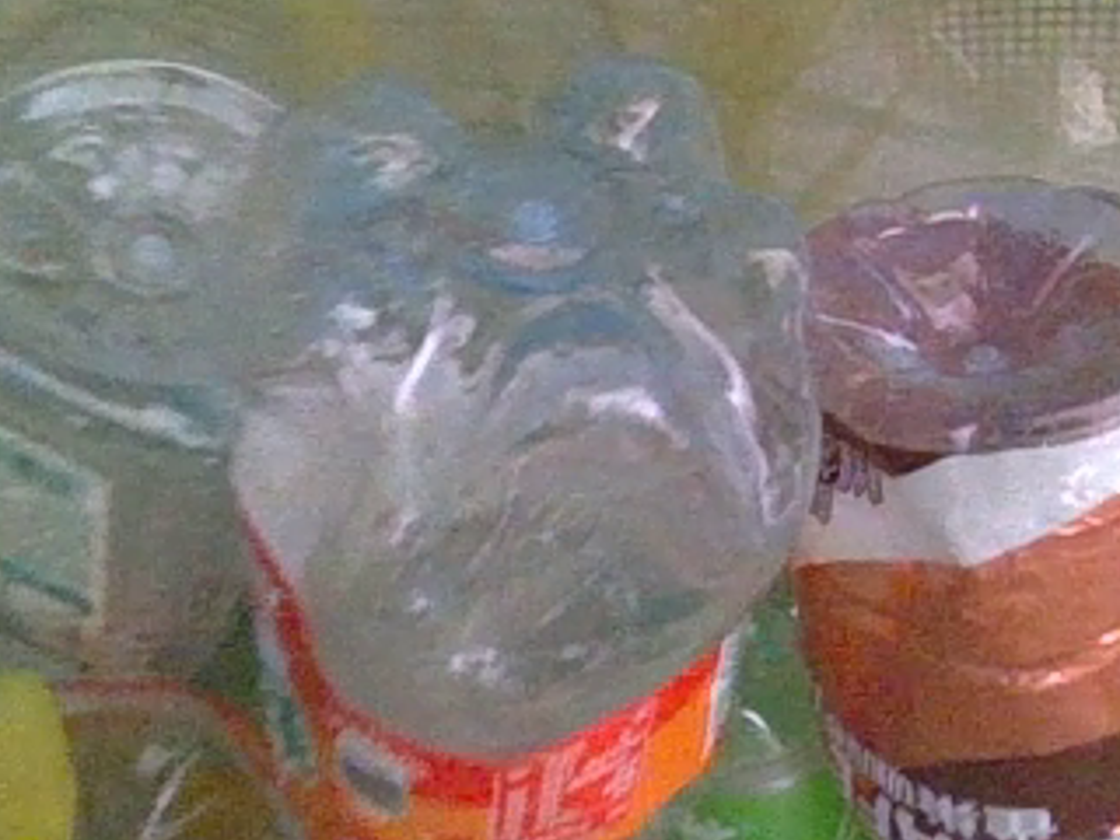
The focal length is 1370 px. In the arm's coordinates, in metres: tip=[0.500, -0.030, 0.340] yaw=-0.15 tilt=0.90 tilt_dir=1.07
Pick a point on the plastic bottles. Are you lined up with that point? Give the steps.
Plastic bottles: pixel (82, 334)
Going straight down, the gripper lands at: (553, 748)
Error right in the picture: about -0.049 m
Error up in the picture: about 0.046 m
Picture right, in the arm's axes = (cos(yaw), sin(yaw)) = (cos(-0.15), sin(-0.15)) = (0.989, -0.149)
Picture up, in the arm's axes = (-sin(yaw), cos(yaw)) = (0.149, 0.989)
Move = error right * picture right + error up * picture up = -0.049 * (0.989, -0.149) + 0.046 * (0.149, 0.989) = (-0.042, 0.053) m
Goal = tip + move = (0.500, -0.030) + (-0.042, 0.053) = (0.458, 0.023) m
Length of the move = sqrt((-0.042)^2 + 0.053^2) = 0.068 m
Lined up (within 0.02 m)? 0.068 >= 0.02, so no
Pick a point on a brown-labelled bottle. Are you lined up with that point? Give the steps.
Brown-labelled bottle: pixel (1020, 582)
Going straight down, the gripper lands at: (553, 748)
Error right in the picture: about 0.047 m
Error up in the picture: about 0.017 m
Picture right, in the arm's axes = (cos(yaw), sin(yaw)) = (cos(-0.15), sin(-0.15)) = (0.989, -0.149)
Picture up, in the arm's axes = (-sin(yaw), cos(yaw)) = (0.149, 0.989)
Move = error right * picture right + error up * picture up = 0.047 * (0.989, -0.149) + 0.017 * (0.149, 0.989) = (0.049, 0.010) m
Goal = tip + move = (0.500, -0.030) + (0.049, 0.010) = (0.549, -0.020) m
Length of the move = sqrt(0.049^2 + 0.010^2) = 0.050 m
Lined up (within 0.02 m)? 0.050 >= 0.02, so no
